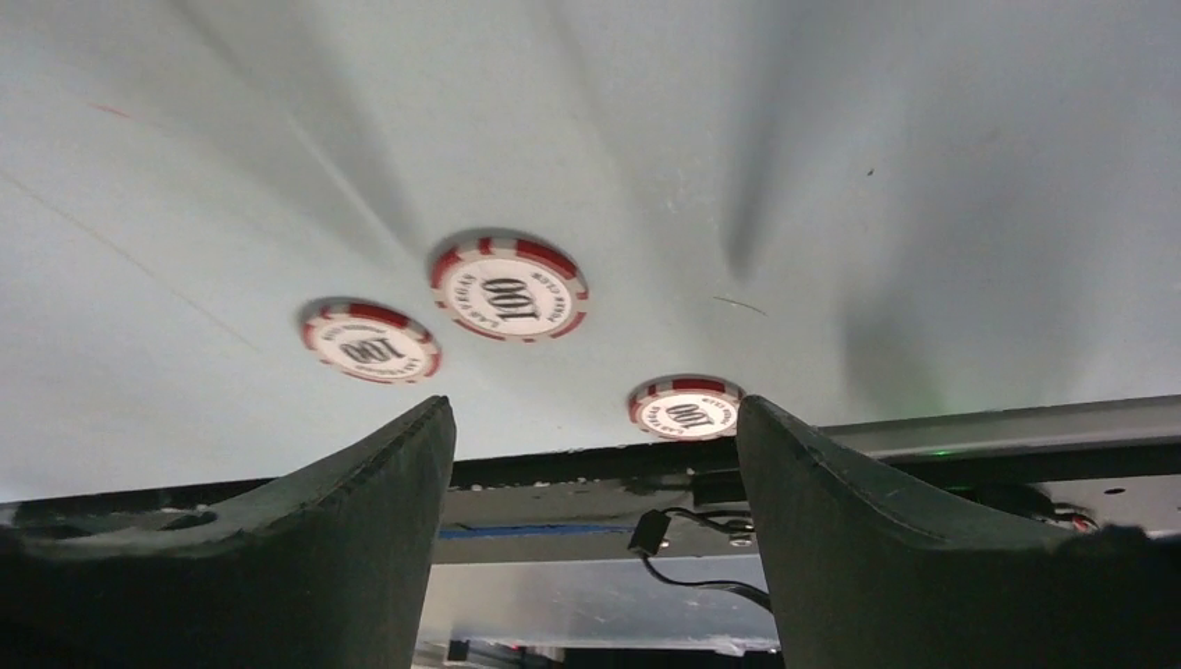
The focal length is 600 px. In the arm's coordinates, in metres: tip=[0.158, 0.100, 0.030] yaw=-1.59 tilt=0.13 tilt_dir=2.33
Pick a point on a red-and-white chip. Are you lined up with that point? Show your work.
Red-and-white chip: pixel (506, 285)
Spot straight below the gripper: (601, 321)
Gap right in the image ≈ -0.023 m
Gap up in the image ≈ 0.017 m
Image right, in the arm's axes = (cos(yaw), sin(yaw)) = (cos(-1.59), sin(-1.59)) = (-0.019, -1.000)
Image up, in the arm's axes = (-sin(yaw), cos(yaw)) = (1.000, -0.019)
Move = gap right · image right + gap up · image up = -0.023 · (-0.019, -1.000) + 0.017 · (1.000, -0.019) = (0.017, 0.023) m
Target = tip + move = (0.158, 0.100) + (0.017, 0.023) = (0.175, 0.123) m
Distance to move = √(0.017² + 0.023²) = 0.029 m
Lined up (within 0.02 m)? 0.029 ≥ 0.02, so no
